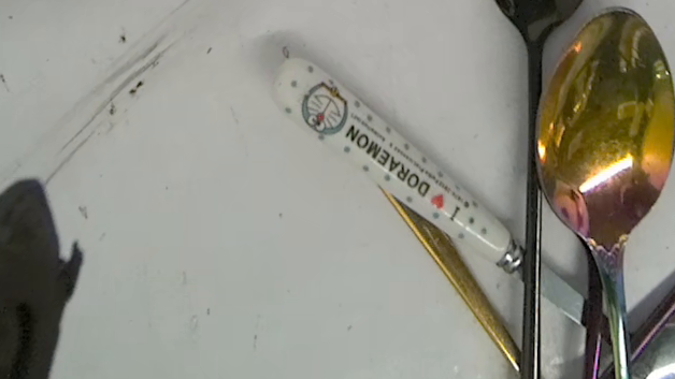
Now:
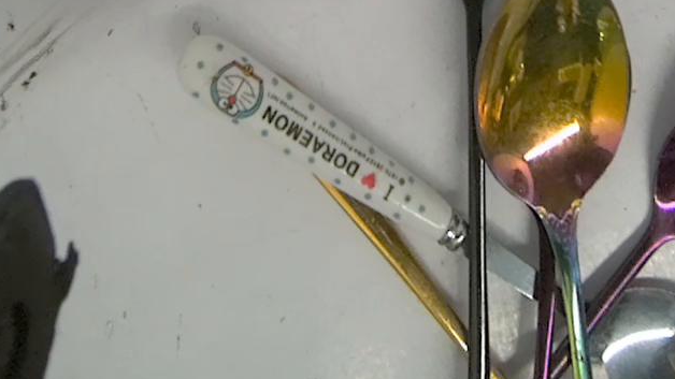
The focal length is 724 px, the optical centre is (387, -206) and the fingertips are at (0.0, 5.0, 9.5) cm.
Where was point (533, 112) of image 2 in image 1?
[589, 146]
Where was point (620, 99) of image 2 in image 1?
[668, 142]
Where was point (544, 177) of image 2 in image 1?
[595, 211]
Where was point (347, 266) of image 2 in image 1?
[411, 282]
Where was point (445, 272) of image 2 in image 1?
[500, 294]
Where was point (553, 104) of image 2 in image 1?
[605, 143]
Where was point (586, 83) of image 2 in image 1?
[639, 121]
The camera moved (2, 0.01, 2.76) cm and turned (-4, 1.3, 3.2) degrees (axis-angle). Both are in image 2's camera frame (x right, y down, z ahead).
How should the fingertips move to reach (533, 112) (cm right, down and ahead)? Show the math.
Match in image 1: (589, 146)
Lens distortion: small
Corrected for the turn = (589, 146) rotated by (4, -1.3, -3.2) degrees = (583, 73)
Parallax in x = 583 - 533 = 50 px
Pixels from centre = 583 - 387 = 196 px
Depth = (focal length * move right - pixels from centre * move ahead) / parallax = (724 * 2 - 196 * 2.76) / 50 = (1448 - 540.96) / 50 = 907.04 / 50 = 18.1 cm
Right of the camera: about 3.6 cm
Down from the camera: about 7.5 cm
Offset = (right, down, depth) - fingertips = (3.6, 7.5, 18.1) - (0.0, 5.0, 9.5) = (3.6, 2.5, 8.6) cm
Between the fingers? no
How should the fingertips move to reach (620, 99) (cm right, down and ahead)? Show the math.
Match in image 1: (668, 142)
Lens distortion: small
Corrected for the turn = (668, 142) rotated by (4, -1.3, -3.2) degrees = (658, 64)
Parallax in x = 658 - 620 = 38 px
Pixels from centre = 658 - 387 = 271 px
Depth = (focal length * move right - pixels from centre * move ahead) / parallax = (724 * 2 - 271 * 2.76) / 38 = (1448 - 747.96) / 38 = 700.04 / 38 = 18.4 cm
Right of the camera: about 5.9 cm
Down from the camera: about 7.3 cm
Offset = (right, down, depth) - fingertips = (5.9, 7.3, 18.4) - (0.0, 5.0, 9.5) = (5.9, 2.3, 8.9) cm
Between the fingers? no
